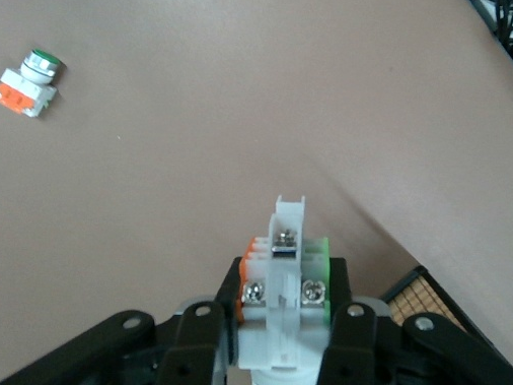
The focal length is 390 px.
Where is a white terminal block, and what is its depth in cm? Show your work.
Pixel: (284, 329)
Edge pixels: (241, 290), (327, 292)
Size in the image = √((327 - 241)² + (292 - 290)²) = 86 px
Actual size ≈ 2.9 cm
Depth = focal length × actual size / size in the image = 390 × 2.9 / 86 = 13.2 cm
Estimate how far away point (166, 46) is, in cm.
42.1
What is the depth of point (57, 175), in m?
0.428
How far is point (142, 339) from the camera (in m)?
0.106
